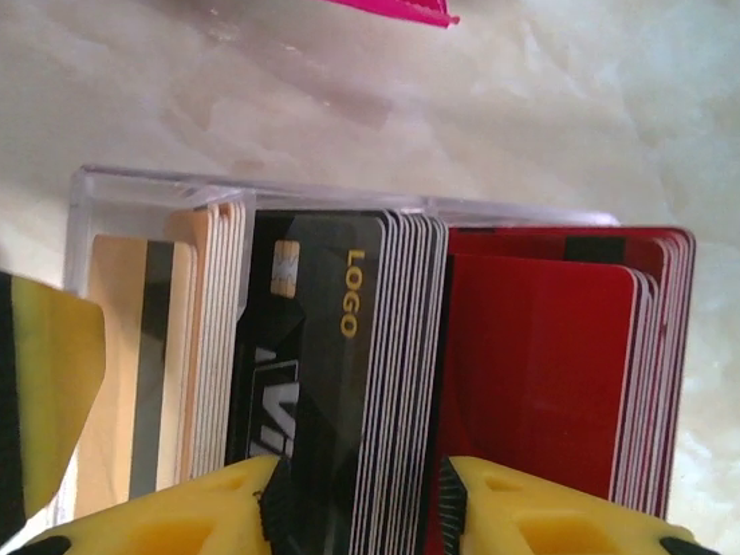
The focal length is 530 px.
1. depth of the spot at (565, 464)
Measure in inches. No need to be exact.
3 in
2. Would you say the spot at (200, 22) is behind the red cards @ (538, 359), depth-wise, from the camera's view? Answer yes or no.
yes
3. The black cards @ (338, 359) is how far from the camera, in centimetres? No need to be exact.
9 cm
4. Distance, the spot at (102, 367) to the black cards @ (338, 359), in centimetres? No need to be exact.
5 cm
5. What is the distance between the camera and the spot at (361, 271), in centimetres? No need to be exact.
9 cm
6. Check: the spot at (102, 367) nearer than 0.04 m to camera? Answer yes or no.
no
